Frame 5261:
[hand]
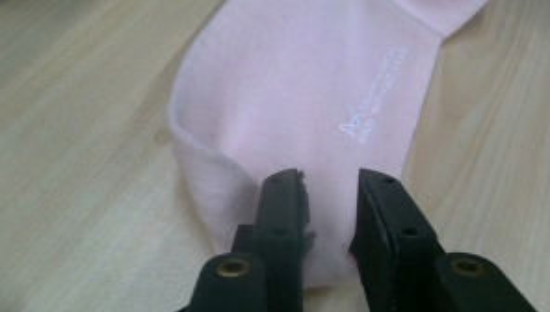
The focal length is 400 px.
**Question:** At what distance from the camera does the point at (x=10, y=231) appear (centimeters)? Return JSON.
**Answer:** {"result_cm": 10.3}

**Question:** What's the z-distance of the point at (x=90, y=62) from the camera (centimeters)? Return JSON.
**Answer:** {"result_cm": 13.3}

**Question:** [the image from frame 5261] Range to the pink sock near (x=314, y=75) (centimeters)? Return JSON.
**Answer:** {"result_cm": 13.1}

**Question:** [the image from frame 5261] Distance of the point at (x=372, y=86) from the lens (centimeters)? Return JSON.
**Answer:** {"result_cm": 13.5}

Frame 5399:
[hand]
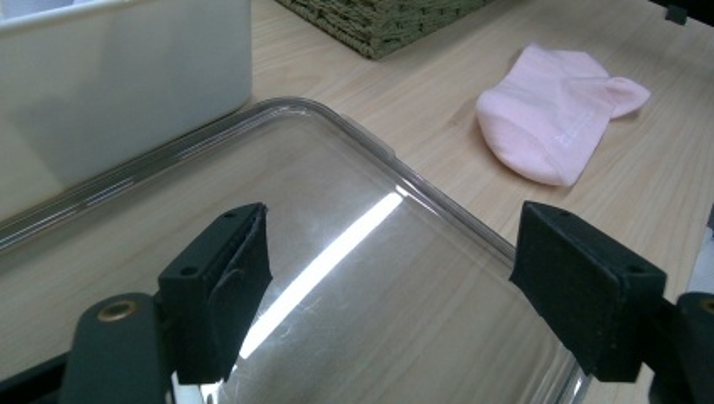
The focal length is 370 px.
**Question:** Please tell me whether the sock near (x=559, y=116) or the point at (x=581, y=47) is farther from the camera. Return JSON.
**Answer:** {"result": "point at (x=581, y=47)"}

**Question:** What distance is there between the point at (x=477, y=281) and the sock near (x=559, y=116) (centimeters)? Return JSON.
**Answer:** {"result_cm": 15.8}

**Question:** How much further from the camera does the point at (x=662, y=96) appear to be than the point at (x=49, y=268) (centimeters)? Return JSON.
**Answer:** {"result_cm": 15.6}

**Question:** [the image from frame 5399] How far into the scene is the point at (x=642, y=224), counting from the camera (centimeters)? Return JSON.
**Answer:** {"result_cm": 20.7}

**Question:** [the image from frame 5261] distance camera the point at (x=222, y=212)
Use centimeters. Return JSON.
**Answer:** {"result_cm": 9.3}

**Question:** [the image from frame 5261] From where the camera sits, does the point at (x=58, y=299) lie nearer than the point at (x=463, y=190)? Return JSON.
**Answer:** {"result": true}

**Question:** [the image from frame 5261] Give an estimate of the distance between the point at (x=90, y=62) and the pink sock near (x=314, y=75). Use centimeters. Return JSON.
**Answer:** {"result_cm": 7.2}

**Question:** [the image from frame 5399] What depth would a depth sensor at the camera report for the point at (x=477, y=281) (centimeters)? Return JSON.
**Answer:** {"result_cm": 16.8}

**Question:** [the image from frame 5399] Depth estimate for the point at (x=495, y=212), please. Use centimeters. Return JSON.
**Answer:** {"result_cm": 19.6}

